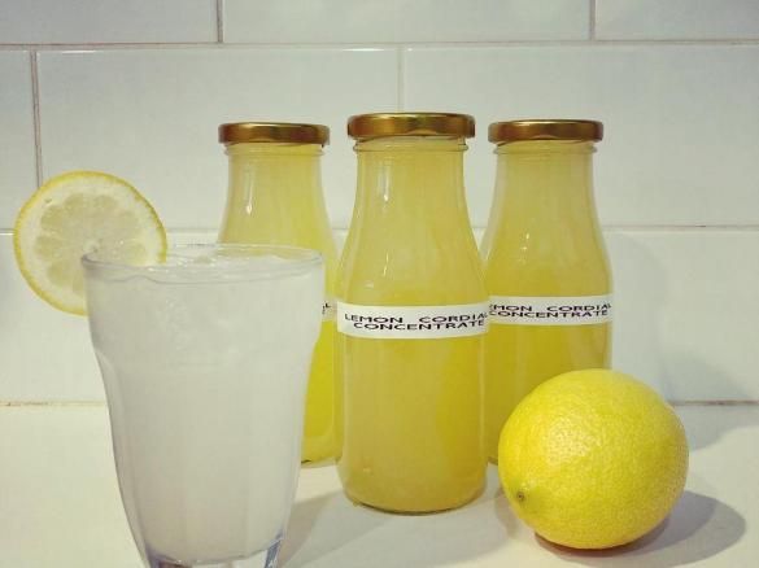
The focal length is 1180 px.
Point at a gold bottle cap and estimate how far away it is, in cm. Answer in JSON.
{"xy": [410, 125], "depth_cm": 42.7}
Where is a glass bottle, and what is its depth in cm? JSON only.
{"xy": [410, 319], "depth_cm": 44.1}
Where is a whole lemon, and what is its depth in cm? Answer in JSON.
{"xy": [593, 459], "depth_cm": 40.6}
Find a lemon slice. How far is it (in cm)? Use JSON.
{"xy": [82, 232], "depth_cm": 42.0}
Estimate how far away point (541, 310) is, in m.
0.489
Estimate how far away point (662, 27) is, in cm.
58.0
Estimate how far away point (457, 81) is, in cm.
58.4
